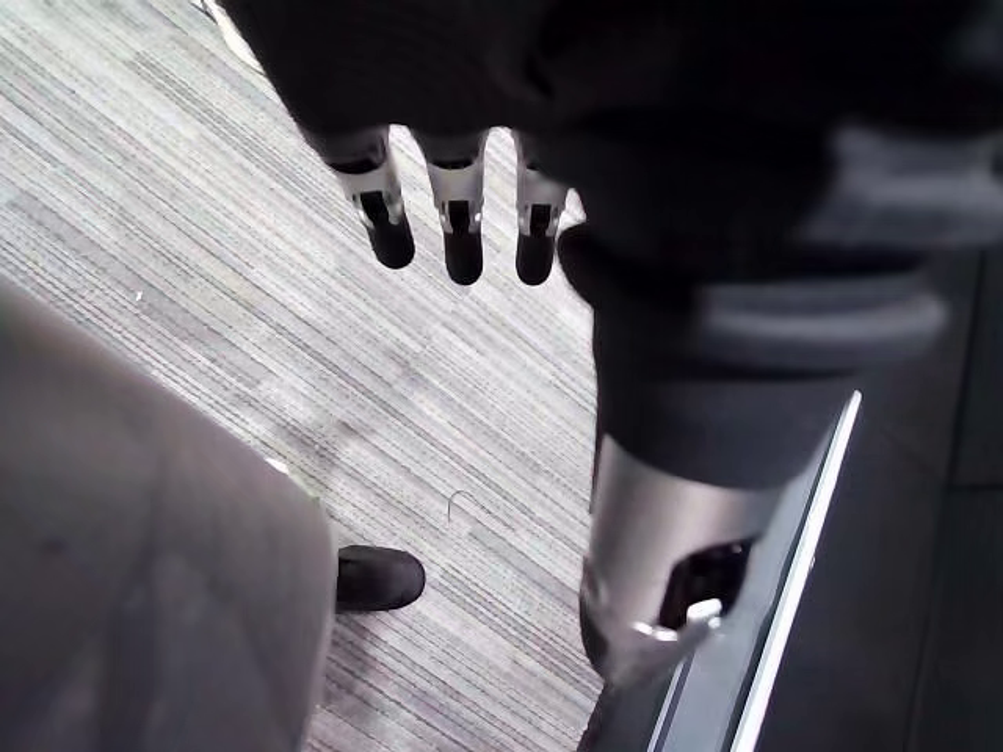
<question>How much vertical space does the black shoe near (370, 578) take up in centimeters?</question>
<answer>~5.3 centimetres</answer>
